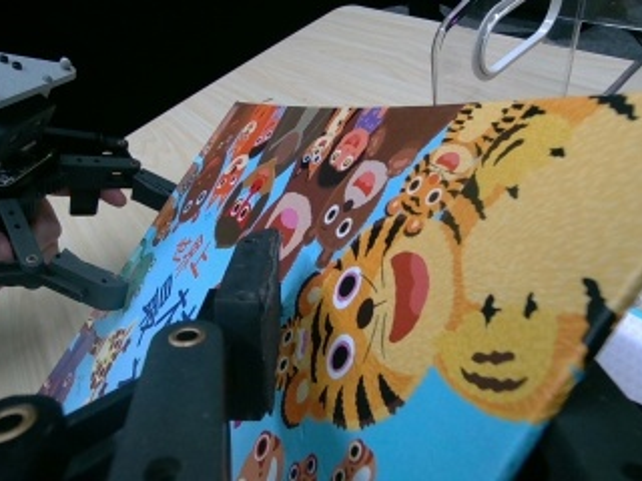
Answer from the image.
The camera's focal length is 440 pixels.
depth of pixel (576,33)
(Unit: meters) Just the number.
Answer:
0.273
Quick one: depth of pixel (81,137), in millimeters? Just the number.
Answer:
292
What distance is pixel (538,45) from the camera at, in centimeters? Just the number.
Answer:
26.8
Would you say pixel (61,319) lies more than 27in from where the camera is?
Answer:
No.
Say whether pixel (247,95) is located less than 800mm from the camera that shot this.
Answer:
Yes.
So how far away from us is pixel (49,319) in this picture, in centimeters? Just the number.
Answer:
34.5
